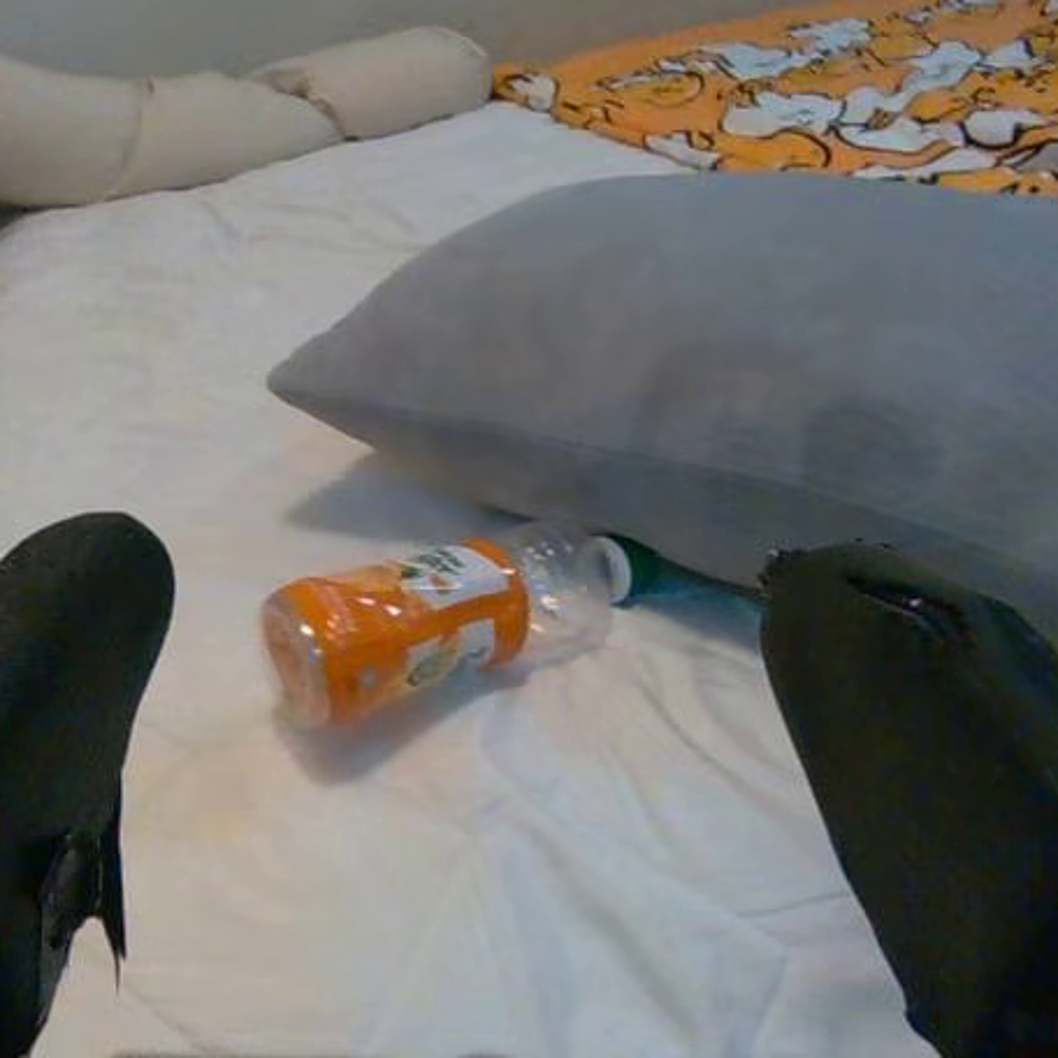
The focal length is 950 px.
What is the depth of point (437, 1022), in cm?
30.0
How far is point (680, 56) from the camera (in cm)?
124.0
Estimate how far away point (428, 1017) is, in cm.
30.1
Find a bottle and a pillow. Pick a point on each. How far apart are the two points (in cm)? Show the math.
Bottle: pixel (360, 639), depth: about 33.9 cm
Pillow: pixel (725, 372), depth: about 34.9 cm
Offset in the image plane: about 16.5 cm
Depth offset = 34.9 - 33.9 = 1.0 cm
Straight-line distance = sqrt(offset in the image plane^2 + depth offset^2) = sqrt(16.5^2 + 1.0^2) = 16.5 cm
